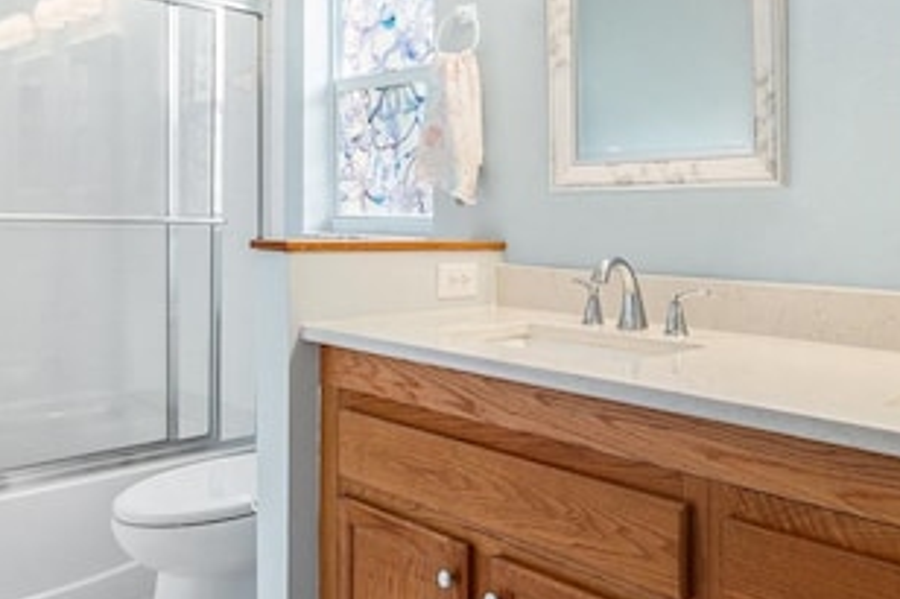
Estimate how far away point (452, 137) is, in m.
2.02
